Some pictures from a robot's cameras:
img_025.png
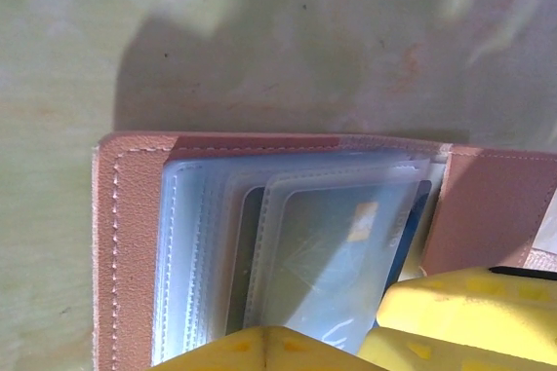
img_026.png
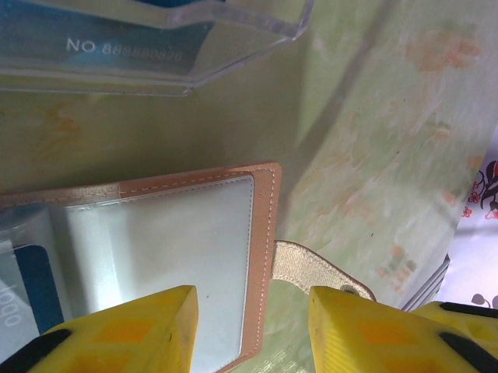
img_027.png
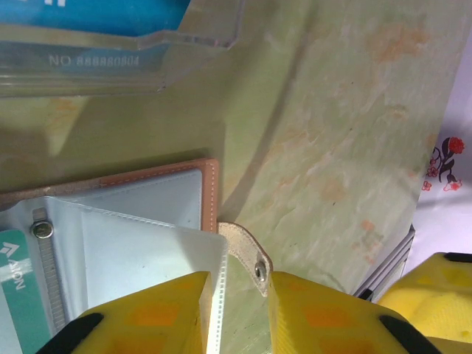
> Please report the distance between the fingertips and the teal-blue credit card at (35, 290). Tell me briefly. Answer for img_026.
58 mm in a straight line.
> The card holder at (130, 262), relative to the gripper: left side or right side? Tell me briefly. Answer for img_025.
For the card holder at (130, 262), it's left.
